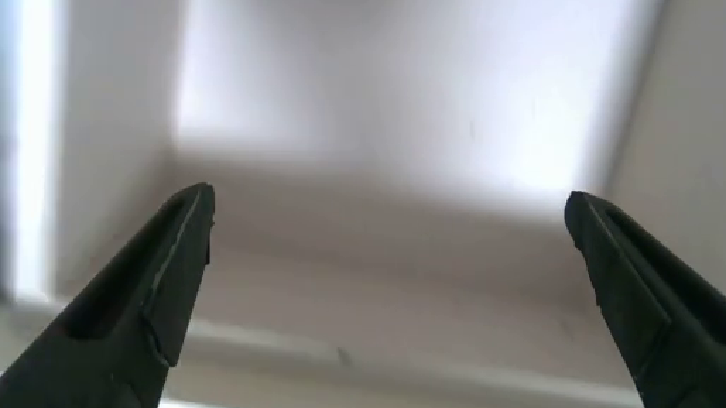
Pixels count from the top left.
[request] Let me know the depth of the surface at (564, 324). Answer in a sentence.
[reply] The surface at (564, 324) has a depth from the camera of 30.1cm.
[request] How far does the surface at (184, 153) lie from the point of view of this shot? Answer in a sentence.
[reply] Relative to the camera, the surface at (184, 153) sits at a depth of 33.9cm.
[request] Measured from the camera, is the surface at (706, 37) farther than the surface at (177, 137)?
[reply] No
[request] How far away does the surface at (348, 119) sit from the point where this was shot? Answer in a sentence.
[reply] From the viewpoint of this photo, the surface at (348, 119) is 34.3cm away.
